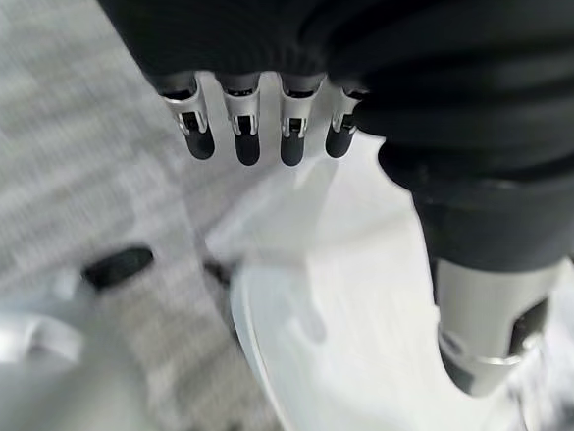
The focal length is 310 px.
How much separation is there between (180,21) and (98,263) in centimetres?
58.6

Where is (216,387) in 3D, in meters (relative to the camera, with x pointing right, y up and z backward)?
(-0.136, -0.331, -0.577)

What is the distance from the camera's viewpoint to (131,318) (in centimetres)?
54.9

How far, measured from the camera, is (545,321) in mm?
68

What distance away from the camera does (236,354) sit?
60.2cm

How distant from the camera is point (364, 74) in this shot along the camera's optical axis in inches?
2.39

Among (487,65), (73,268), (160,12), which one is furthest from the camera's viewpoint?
(73,268)

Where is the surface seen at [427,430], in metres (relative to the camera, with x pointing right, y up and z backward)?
(0.130, -0.200, -0.275)

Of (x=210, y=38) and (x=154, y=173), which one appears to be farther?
(x=154, y=173)

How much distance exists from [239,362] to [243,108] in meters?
0.567

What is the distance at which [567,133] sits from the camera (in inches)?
1.80

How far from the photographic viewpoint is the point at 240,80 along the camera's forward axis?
13.2cm

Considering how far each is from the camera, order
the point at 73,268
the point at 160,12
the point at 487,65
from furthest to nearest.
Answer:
1. the point at 73,268
2. the point at 160,12
3. the point at 487,65

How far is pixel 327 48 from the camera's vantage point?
0.062 m

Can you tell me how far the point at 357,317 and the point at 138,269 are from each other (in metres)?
0.447

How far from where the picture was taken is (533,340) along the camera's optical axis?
7.0 cm

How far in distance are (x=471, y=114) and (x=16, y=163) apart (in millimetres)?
695

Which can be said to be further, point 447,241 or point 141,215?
point 141,215

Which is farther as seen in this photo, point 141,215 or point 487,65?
point 141,215

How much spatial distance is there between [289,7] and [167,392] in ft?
2.117

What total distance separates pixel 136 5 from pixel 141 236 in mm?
576

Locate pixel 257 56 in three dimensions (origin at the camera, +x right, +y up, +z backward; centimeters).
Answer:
(-0.7, 3.6, -7.2)

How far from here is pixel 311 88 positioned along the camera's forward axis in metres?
0.146
